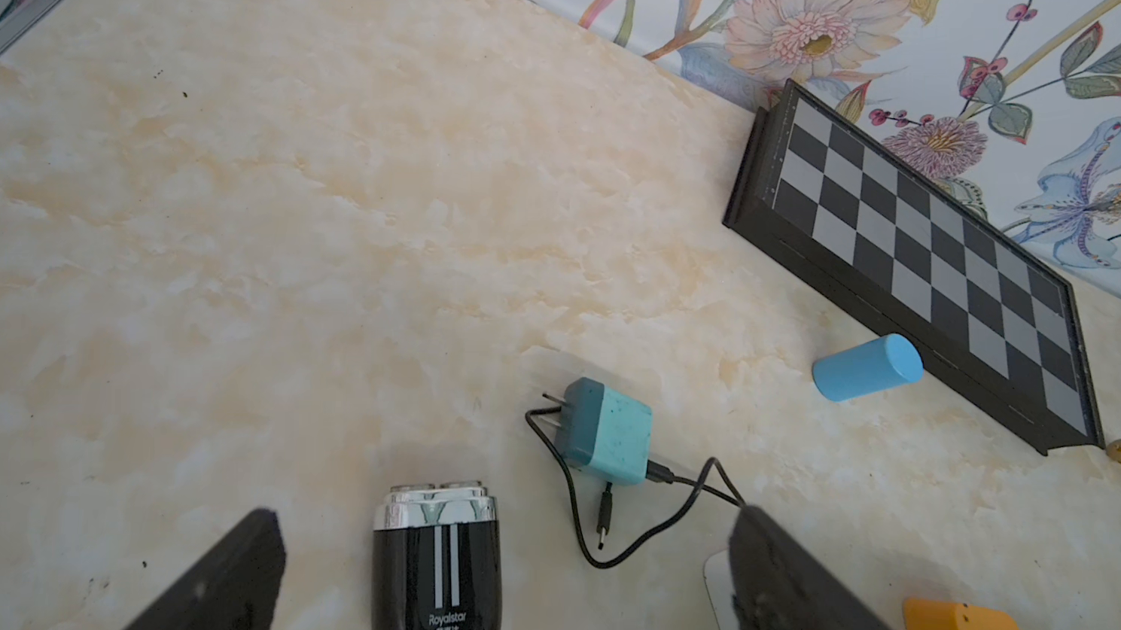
For the teal charger, the width is 0.049 meters.
Given the black shaver and the teal charger, the farther one from the lens is the teal charger.
